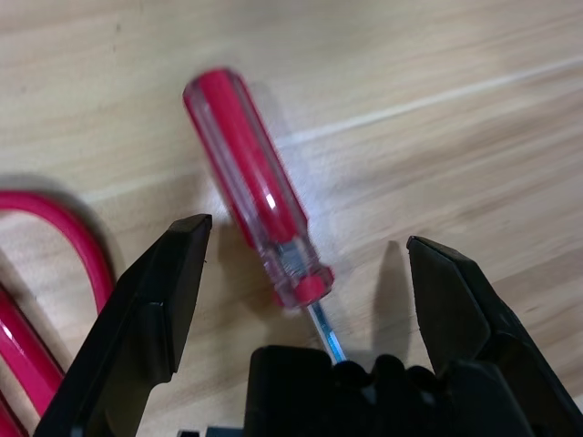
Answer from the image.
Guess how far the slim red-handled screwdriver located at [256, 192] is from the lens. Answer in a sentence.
That's 11.4 centimetres.

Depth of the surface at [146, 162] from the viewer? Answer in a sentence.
That's 13.5 centimetres.

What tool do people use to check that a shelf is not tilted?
A spirit level

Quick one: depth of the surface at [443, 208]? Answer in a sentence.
Its depth is about 14.0 centimetres.

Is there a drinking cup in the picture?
No, there is no drinking cup in view.

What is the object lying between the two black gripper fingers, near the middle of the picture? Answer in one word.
Screwdriver

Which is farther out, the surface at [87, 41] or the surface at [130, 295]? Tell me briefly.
The surface at [87, 41].

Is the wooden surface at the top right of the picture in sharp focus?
The wood at the top right looks soft and blurry.

